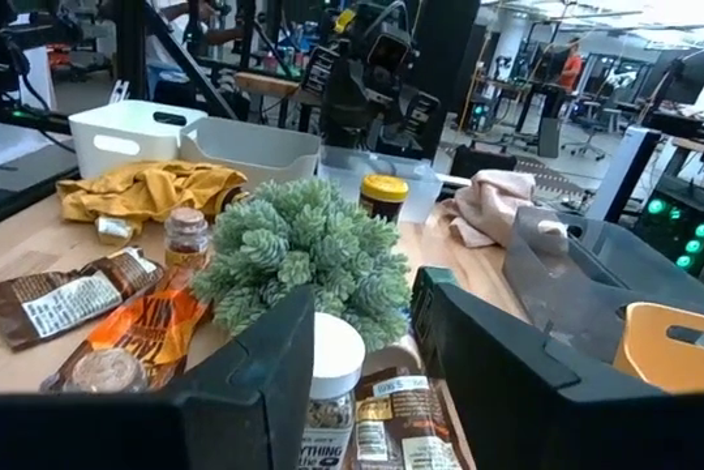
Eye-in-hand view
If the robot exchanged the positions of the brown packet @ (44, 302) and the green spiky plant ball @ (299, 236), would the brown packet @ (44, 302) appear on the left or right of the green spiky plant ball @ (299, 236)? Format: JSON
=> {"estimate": "right"}
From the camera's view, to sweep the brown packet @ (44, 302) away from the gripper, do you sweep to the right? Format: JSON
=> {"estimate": "no"}
